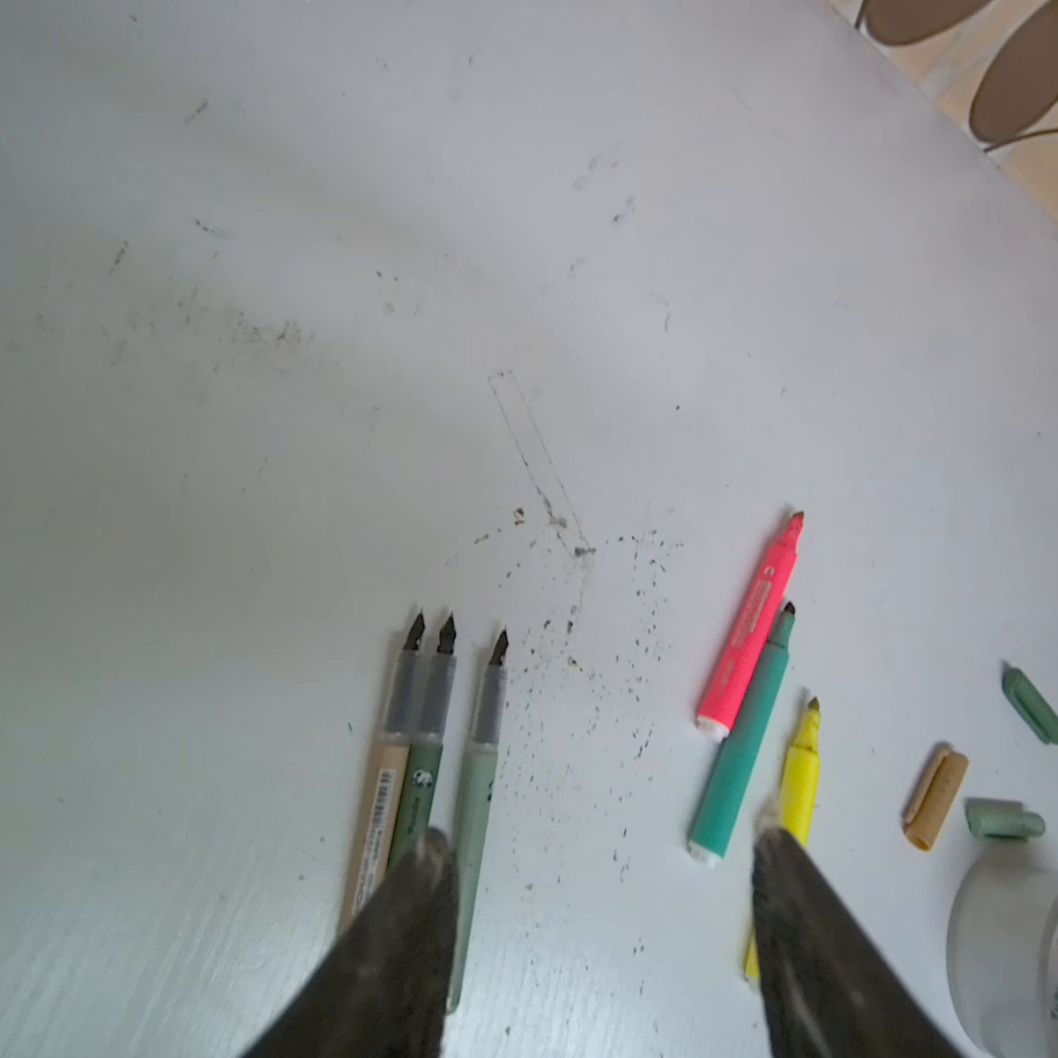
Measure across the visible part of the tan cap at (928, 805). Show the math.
Actual size ≈ 5.7 cm
Opposite edges: (911, 844), (955, 750)
Apparent size = sqrt((955 - 911)^2 + (844 - 750)^2) = 104 px
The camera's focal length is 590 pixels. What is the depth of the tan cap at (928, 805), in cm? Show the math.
Distance from the camera = focal length * actual size / apparent size = 590 * 5.7 / 104 = 32.3 cm
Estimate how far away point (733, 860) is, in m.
0.267
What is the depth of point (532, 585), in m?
0.249
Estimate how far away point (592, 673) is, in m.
0.254
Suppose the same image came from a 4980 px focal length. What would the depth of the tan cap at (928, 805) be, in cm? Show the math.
Distance from the camera = focal length * actual size / apparent size = 4980 * 5.7 / 104 = 272.9 cm
